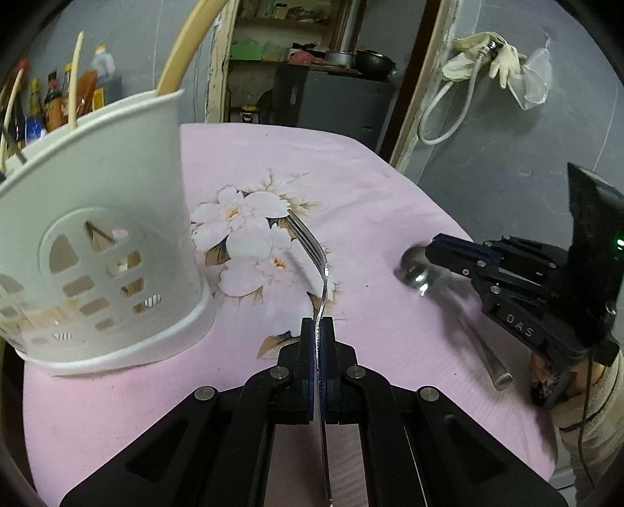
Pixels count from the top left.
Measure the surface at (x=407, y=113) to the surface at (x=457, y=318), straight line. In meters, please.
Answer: About 0.881 meters, straight-line.
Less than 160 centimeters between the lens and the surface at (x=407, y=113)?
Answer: Yep
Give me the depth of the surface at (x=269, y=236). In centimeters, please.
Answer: It's roughly 19.8 centimeters from the lens.
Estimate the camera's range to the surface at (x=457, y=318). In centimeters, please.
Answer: It's 17.7 centimeters away.
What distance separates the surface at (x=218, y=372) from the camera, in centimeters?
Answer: Around 11.8 centimeters.
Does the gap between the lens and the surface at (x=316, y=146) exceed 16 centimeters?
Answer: Yep
